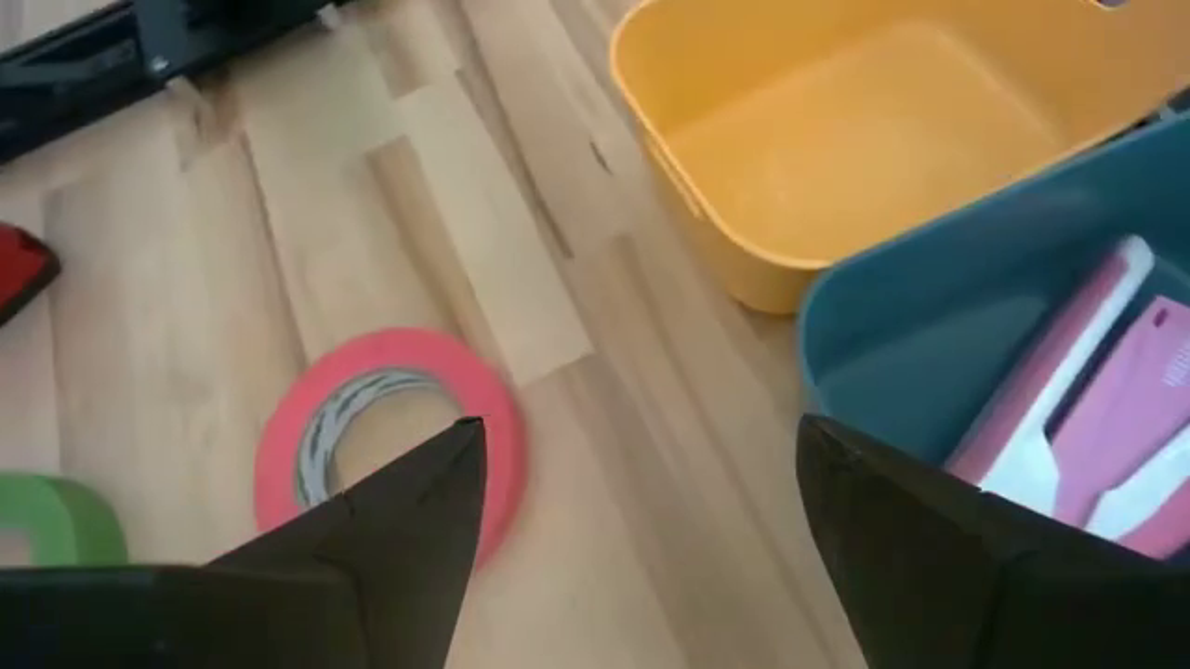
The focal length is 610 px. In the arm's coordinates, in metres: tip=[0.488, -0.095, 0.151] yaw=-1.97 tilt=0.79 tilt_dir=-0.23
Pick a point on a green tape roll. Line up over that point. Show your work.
Green tape roll: at (51, 508)
Where the gripper would land: (677, 532)
Gap right in the picture ≈ -0.283 m
Gap up in the picture ≈ 0.011 m
Picture right, in the arm's axes = (cos(yaw), sin(yaw)) = (cos(-1.97), sin(-1.97)) = (-0.389, -0.921)
Picture up, in the arm's axes = (-sin(yaw), cos(yaw)) = (0.921, -0.389)
Move = gap right × picture right + gap up × picture up = -0.283 × (-0.389, -0.921) + 0.011 × (0.921, -0.389) = (0.120, 0.256) m
New position = tip + move = (0.488, -0.095) + (0.120, 0.256) = (0.608, 0.161) m
Length of the move = √(0.120² + 0.256²) = 0.283 m
Already lined up (within 0.02 m)? 0.283 ≥ 0.02, so no
